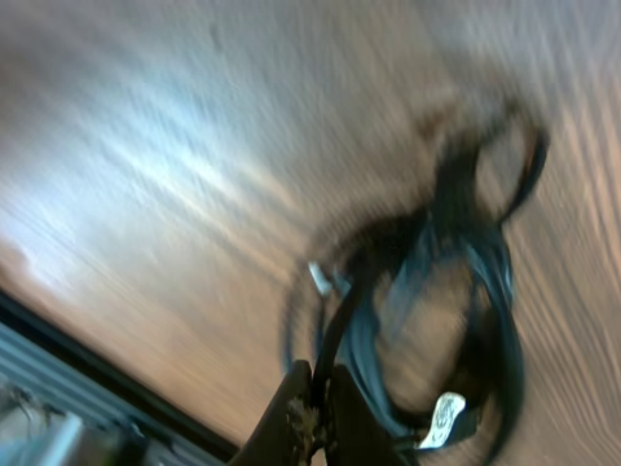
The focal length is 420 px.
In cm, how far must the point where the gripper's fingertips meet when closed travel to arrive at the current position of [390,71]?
11.3

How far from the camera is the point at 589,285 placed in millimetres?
199

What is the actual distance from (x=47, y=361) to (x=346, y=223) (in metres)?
0.233

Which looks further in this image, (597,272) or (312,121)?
(597,272)

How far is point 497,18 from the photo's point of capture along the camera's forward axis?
0.447 feet

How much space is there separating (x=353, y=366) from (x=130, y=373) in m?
0.173

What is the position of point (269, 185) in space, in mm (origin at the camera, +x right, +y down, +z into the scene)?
(-18, -21, 192)

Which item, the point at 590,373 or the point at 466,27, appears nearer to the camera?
the point at 466,27

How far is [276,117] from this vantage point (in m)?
0.171

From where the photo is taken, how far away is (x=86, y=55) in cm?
16.7

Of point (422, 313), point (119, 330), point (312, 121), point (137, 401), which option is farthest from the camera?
point (137, 401)

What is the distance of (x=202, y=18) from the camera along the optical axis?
0.152 metres

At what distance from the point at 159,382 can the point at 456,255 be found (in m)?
0.241

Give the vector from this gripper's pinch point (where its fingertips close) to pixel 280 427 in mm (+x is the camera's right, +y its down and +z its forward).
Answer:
(-7, -4, -32)

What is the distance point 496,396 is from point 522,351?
0.155ft

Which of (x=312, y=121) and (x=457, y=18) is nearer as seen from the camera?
(x=457, y=18)

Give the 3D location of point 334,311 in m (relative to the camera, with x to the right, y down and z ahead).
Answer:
(0.014, 0.045, 0.240)

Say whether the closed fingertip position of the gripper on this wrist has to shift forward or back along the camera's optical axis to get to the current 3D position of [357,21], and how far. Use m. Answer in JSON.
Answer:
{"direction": "forward", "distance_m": 0.049}

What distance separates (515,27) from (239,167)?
11.9 cm

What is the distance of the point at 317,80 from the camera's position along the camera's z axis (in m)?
0.159

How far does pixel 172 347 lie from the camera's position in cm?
28.6

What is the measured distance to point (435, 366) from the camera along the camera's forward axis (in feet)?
0.832

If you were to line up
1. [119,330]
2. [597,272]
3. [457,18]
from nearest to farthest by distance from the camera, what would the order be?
[457,18]
[597,272]
[119,330]

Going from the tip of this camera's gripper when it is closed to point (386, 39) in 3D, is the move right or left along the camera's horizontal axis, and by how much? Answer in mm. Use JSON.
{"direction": "right", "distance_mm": 24}

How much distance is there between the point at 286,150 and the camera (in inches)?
7.08

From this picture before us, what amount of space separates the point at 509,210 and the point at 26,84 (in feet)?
0.699

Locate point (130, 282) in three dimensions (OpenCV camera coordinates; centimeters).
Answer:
(-10.6, 2.9, 25.1)
